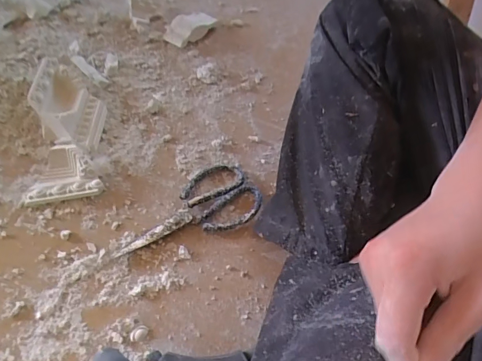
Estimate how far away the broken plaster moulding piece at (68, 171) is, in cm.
51.4
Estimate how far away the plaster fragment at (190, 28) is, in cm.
70.6
